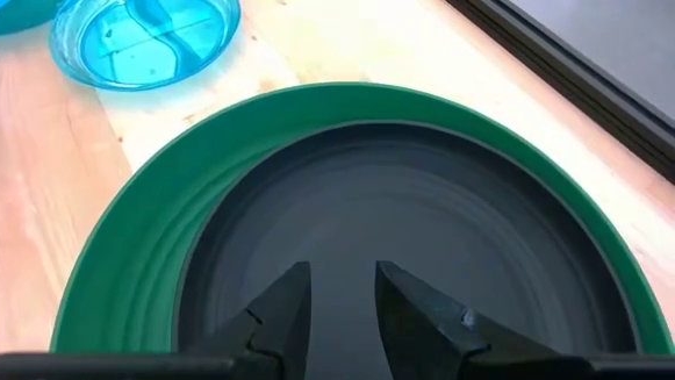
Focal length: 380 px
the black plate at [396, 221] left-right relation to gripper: right
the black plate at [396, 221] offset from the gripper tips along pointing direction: 80 mm
